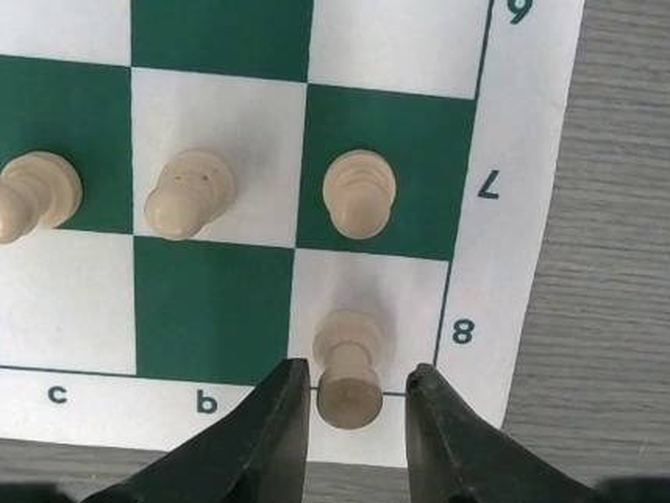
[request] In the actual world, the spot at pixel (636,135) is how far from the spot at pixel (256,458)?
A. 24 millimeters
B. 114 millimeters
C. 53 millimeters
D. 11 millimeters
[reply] B. 114 millimeters
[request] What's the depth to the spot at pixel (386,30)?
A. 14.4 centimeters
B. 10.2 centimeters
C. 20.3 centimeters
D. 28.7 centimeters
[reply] A. 14.4 centimeters
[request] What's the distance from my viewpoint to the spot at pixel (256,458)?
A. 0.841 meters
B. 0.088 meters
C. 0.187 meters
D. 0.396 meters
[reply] B. 0.088 meters
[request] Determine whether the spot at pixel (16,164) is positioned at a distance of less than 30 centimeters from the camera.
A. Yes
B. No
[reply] A. Yes
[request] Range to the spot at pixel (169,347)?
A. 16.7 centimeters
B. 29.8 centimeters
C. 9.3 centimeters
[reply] A. 16.7 centimeters
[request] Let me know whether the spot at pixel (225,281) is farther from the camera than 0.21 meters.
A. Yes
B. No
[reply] B. No
